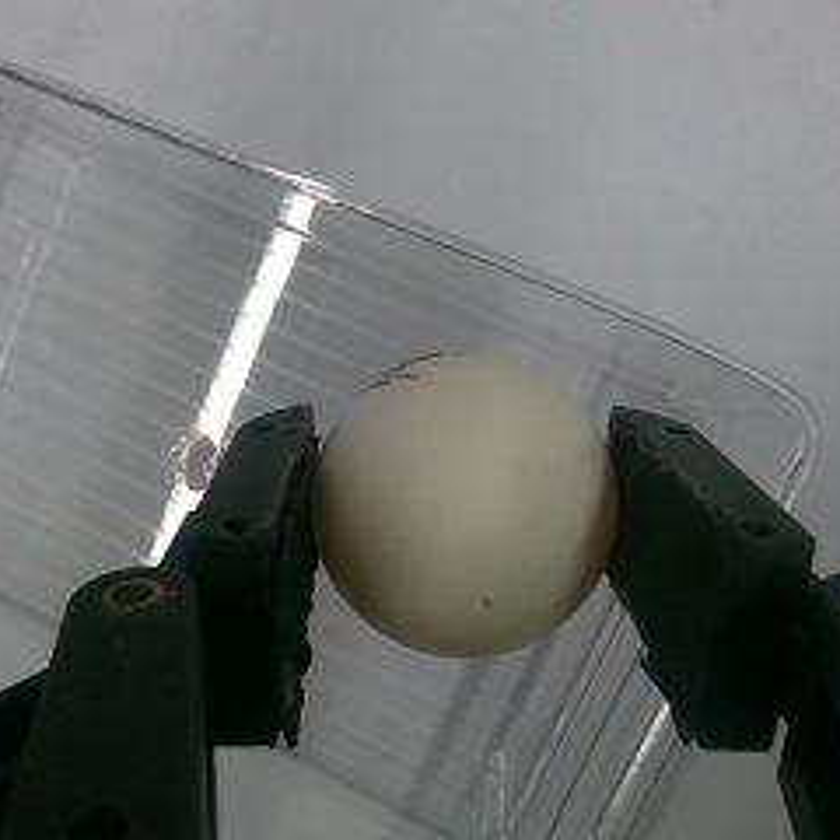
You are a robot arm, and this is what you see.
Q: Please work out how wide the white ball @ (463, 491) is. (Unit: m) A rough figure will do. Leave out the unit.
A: 0.03
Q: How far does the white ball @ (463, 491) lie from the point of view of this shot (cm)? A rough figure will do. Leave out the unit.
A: 8
